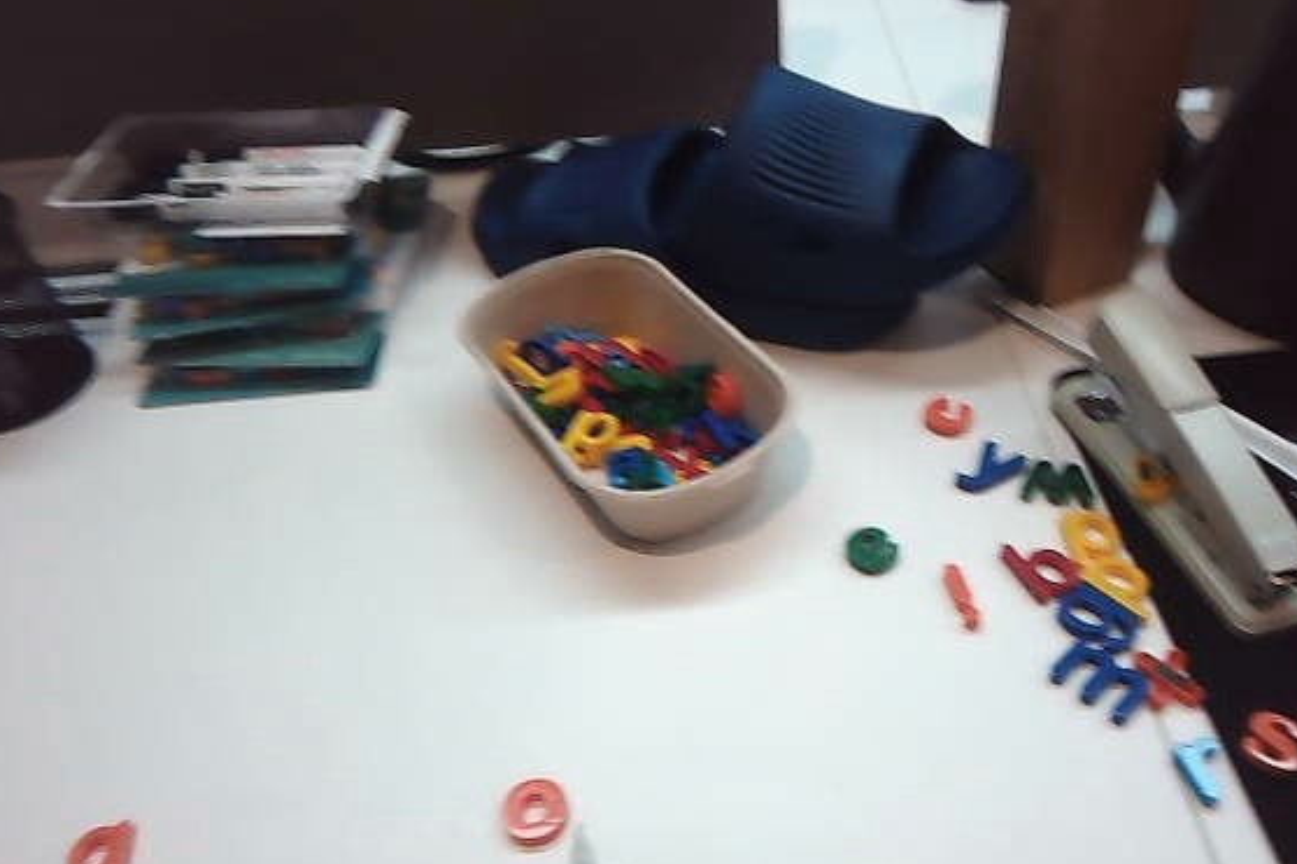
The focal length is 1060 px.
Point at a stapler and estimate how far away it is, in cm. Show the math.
Position in the image: (1146, 411)
Edge pixels: (1090, 334), (1285, 627)
Size in the image = √((1285 − 1090)² + (627 − 334)²) = 352 px
True size ≈ 15.2 cm
Distance from the camera = focal length × true size ÷ size in the image = 1060 × 15.2 ÷ 352 = 45.8 cm
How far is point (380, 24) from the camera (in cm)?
64.6
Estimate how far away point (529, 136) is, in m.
0.708
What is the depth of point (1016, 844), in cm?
37.5
